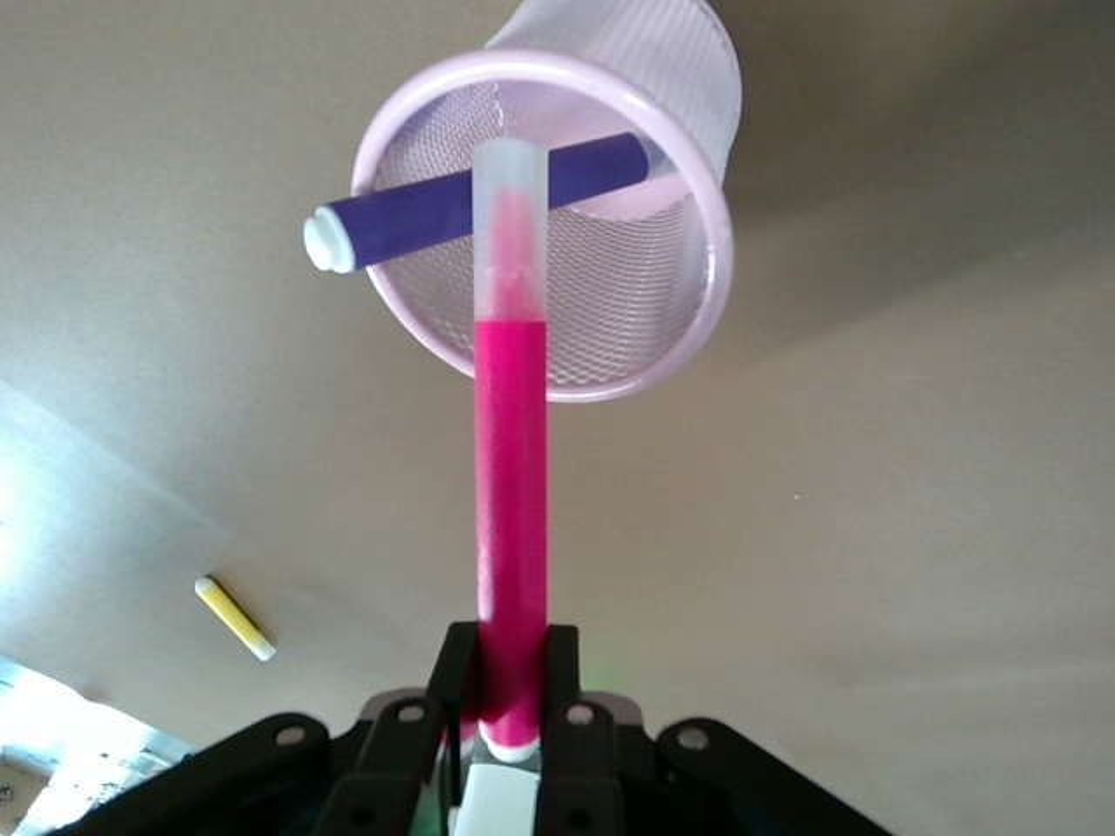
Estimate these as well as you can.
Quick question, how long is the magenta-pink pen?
12.6 centimetres
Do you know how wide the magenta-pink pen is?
1.4 centimetres
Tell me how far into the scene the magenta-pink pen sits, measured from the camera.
12.3 centimetres
